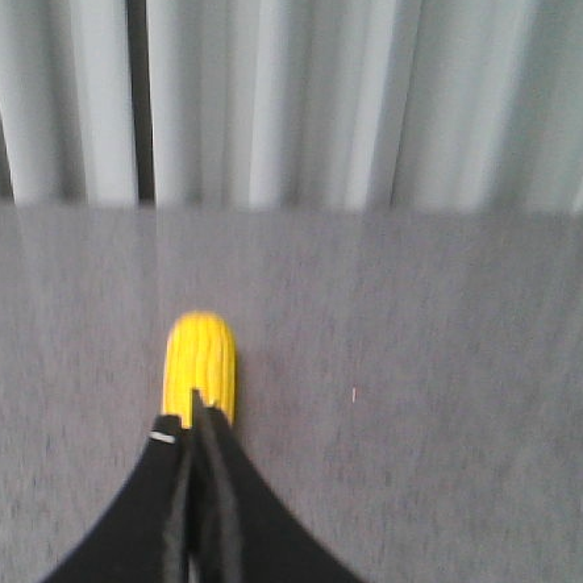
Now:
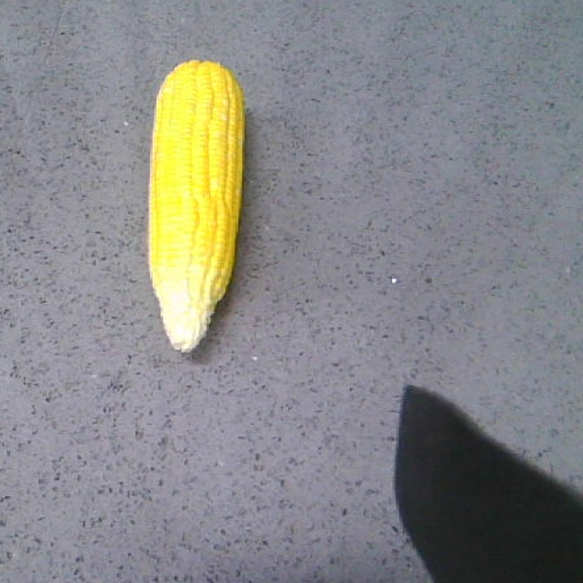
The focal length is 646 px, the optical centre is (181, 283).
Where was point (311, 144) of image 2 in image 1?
[288, 375]
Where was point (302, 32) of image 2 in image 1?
[278, 295]
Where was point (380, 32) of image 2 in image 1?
[339, 295]
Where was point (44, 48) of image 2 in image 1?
[80, 306]
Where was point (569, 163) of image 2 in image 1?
[493, 392]
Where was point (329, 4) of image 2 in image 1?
[299, 276]
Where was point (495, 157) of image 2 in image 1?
[434, 386]
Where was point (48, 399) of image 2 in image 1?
hidden
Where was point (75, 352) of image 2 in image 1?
hidden
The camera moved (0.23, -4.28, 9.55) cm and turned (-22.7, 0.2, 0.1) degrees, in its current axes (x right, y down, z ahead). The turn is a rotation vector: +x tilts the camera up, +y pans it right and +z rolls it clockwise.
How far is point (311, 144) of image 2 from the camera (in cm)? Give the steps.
Match in image 1: (288, 375)
Lens distortion: small
With the camera's turn undone = (288, 375) rotated by (22.7, -0.2, -0.1) degrees = (288, 115)
Disparity in y = 115 − 144 = -29 px
Pixels from centre = 115 − 283 = -168 px
Depth = (focal length × move down − pixels from centre × move ahead) ÷ disparity = (646 × (-4.28) − (-168) × 9.55) ÷ (-29) = (-2764.88 − (-1604.4)) ÷ (-29) = -1160.48 ÷ (-29) = 40.0 cm
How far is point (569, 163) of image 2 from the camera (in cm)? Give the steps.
Match in image 1: (493, 392)
Lens distortion: small
With the camera's turn undone = (493, 392) rotated by (22.7, -0.2, -0.1) degrees = (494, 132)
Disparity in x = 494 − 569 = -75 px
Pixels from centre = 494 − 181 = 313 px
Depth = (focal length × move right − pixels from centre × move ahead) ÷ disparity = (646 × 0.23 − 313 × 9.55) ÷ (-75) = (148.58 − 2989.15) ÷ (-75) = -2840.57 ÷ (-75) = 37.9 cm
